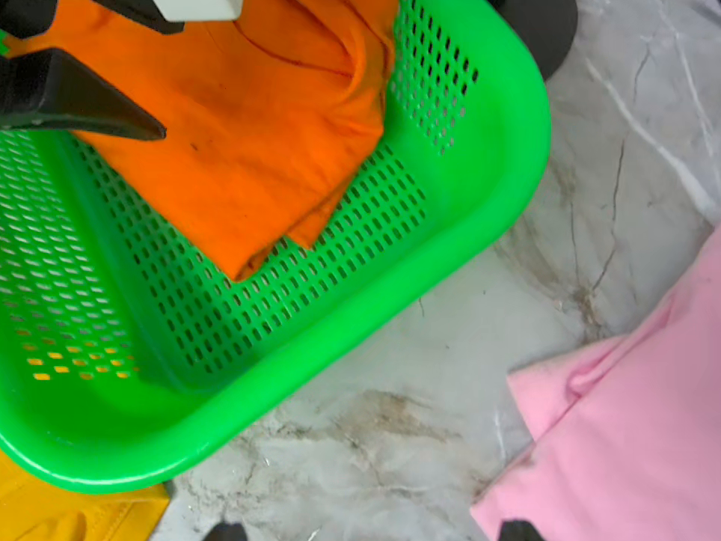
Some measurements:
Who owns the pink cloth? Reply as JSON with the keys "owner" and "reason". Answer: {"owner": null, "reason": "The photo can't show who owns the pink cloth."}
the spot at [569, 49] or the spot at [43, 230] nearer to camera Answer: The spot at [43, 230]
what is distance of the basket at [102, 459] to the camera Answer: 0.191 meters
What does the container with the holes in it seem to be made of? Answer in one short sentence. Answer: It seems to be made of plastic.
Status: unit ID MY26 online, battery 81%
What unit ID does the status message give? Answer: MY26
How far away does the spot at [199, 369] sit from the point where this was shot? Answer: 0.291 meters
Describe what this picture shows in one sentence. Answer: A green perforated basket with a folded orange cloth in it sits on a marbled surface, with a pink cloth to the right, something yellow at the lower left, and dark gripper parts at the edges.
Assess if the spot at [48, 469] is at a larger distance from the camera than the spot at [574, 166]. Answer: Nope
